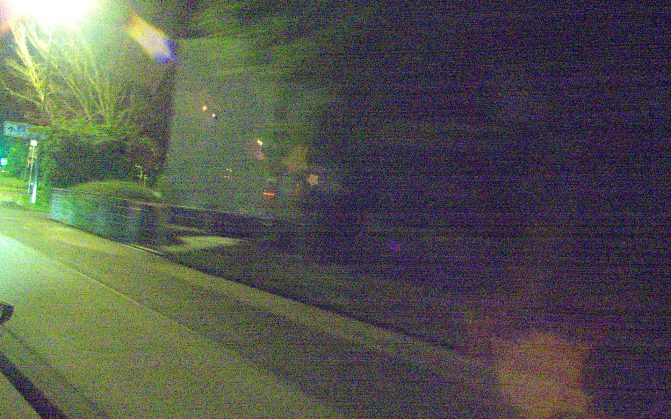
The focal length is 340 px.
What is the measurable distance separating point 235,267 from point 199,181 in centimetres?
778

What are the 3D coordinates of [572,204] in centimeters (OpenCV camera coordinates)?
(369, -22, 539)

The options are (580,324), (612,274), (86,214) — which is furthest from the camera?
(612,274)

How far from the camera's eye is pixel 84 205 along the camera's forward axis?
33.3 ft

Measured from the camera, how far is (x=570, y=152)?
212 inches

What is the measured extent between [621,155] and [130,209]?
36.5 ft

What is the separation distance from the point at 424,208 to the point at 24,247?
34.7 ft

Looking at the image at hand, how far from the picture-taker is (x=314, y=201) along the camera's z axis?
29.0ft

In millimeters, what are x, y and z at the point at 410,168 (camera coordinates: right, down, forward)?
(2585, -1687, 12066)

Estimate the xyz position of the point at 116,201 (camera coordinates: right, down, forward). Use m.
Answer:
(-5.91, -0.45, 9.25)

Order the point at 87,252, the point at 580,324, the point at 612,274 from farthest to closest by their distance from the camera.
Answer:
the point at 612,274, the point at 87,252, the point at 580,324

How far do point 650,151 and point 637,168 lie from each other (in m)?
0.72

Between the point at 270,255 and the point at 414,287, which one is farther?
the point at 270,255

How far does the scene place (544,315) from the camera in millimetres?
5372

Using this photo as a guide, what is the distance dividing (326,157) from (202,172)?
9.32 m

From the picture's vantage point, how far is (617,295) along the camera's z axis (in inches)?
326

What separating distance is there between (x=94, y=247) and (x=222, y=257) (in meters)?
2.69

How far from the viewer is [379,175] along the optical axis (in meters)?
12.3

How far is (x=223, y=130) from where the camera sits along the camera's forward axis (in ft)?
44.1

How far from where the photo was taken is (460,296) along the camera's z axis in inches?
251

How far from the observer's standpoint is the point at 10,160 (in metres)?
47.1

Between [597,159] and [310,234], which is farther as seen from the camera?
[310,234]

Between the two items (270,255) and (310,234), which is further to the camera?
(270,255)
